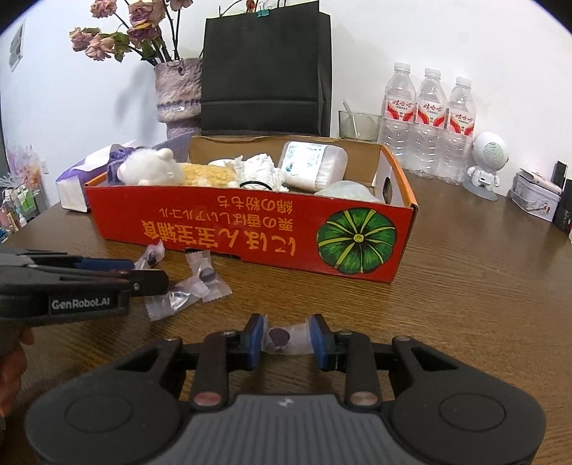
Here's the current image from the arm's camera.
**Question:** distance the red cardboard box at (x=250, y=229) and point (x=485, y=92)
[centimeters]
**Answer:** About 56 cm, straight-line.

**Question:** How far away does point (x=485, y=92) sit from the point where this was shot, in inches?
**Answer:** It's 14 in away.

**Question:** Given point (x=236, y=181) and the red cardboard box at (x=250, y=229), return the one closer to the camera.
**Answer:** The red cardboard box at (x=250, y=229).

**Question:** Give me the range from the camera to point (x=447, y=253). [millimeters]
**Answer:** Depth: 248 mm.

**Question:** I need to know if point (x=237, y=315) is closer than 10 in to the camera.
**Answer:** yes

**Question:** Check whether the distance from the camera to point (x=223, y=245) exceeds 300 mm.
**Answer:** no

